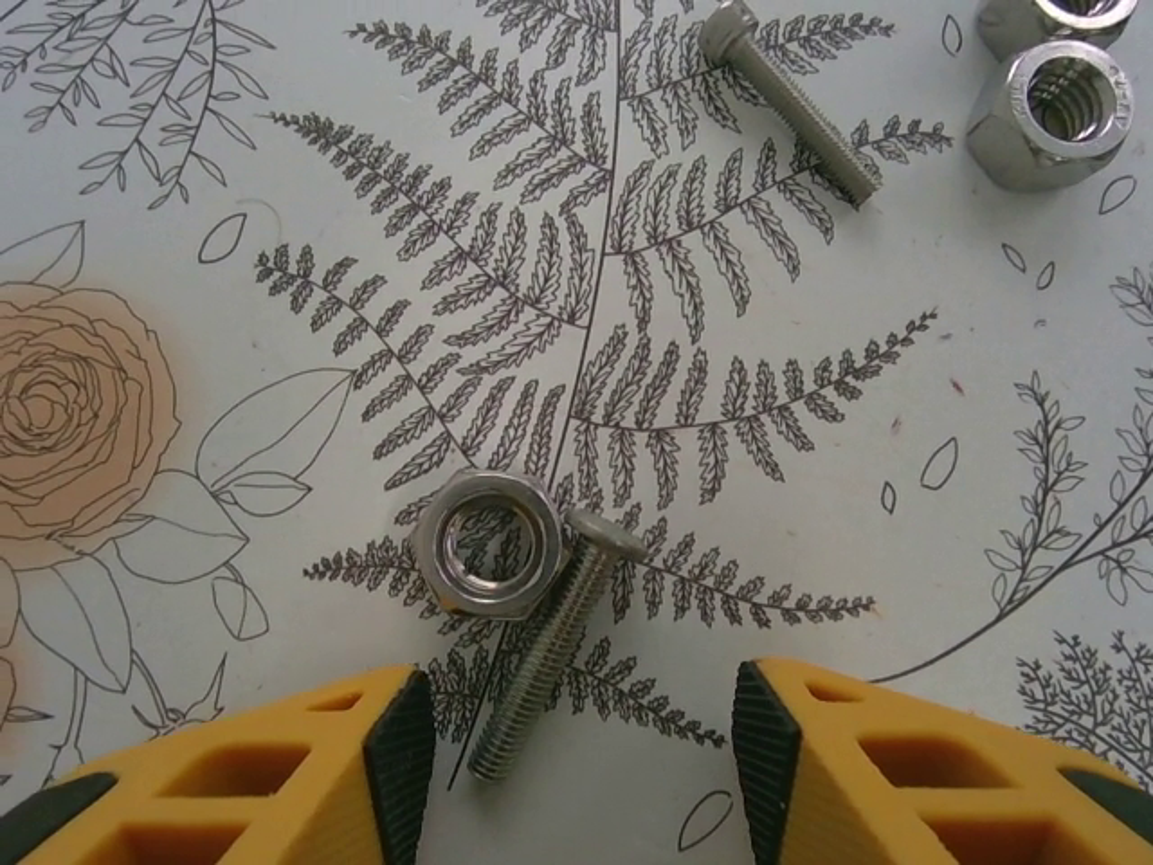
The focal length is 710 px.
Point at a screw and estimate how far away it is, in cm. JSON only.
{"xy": [546, 640], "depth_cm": 9.4}
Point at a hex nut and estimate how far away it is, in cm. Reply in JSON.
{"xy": [489, 541], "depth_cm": 9.7}
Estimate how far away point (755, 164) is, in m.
0.107
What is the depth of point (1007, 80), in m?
0.100
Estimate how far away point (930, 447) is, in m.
0.102
